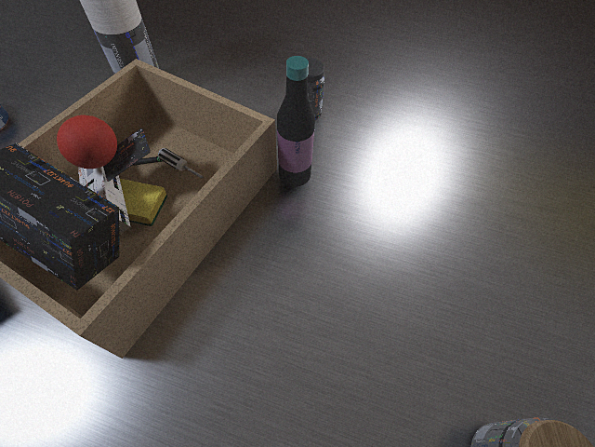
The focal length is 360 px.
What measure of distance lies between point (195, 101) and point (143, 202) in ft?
0.652

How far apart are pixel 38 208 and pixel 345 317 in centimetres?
41.3

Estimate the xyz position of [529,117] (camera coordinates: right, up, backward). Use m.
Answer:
(0.497, 0.226, -0.772)

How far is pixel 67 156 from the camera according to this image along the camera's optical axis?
0.519 meters

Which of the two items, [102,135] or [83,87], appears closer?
[102,135]

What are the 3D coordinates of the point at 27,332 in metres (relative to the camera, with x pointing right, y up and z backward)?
(-0.385, -0.156, -0.514)

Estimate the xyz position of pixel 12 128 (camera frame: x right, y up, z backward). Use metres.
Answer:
(-0.571, 0.189, -0.723)

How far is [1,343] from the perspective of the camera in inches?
19.92

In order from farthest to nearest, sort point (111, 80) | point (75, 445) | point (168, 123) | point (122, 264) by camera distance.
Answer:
point (168, 123) > point (111, 80) > point (122, 264) > point (75, 445)

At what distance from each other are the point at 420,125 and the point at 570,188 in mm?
299

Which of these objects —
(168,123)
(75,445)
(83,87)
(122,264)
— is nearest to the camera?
(75,445)

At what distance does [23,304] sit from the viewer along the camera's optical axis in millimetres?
535

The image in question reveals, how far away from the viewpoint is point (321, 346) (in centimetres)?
51.3

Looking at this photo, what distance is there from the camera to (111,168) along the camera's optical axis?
0.569 metres

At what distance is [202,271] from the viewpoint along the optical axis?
570mm

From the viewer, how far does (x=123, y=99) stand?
0.655 m

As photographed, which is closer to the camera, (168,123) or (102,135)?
(102,135)

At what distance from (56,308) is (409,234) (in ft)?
1.687

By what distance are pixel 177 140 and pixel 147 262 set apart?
1.128 ft

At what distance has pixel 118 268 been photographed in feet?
1.856

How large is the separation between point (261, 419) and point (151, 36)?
0.896 metres

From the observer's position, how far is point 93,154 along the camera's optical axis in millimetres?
521
